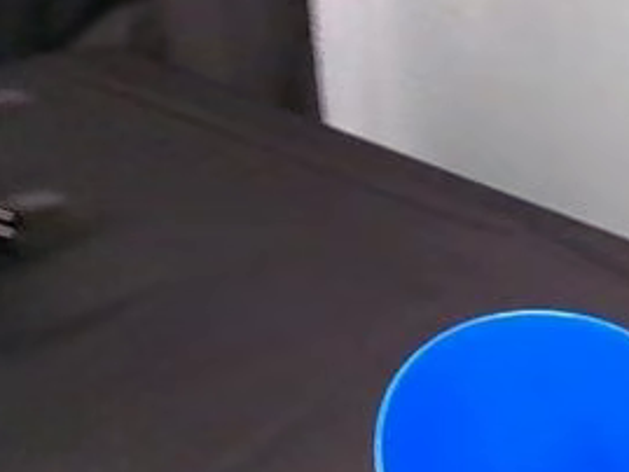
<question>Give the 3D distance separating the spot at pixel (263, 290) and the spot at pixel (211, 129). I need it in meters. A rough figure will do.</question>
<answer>0.24 meters.</answer>
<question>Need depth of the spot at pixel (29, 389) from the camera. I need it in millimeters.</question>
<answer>503 millimeters.</answer>
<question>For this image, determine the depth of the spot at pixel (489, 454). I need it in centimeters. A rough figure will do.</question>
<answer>18 centimeters.</answer>
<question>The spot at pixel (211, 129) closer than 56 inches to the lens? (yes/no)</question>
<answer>Yes.</answer>
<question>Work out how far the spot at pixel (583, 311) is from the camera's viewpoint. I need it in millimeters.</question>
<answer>496 millimeters.</answer>
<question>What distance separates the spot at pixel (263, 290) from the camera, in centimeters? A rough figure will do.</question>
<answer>56 centimeters.</answer>
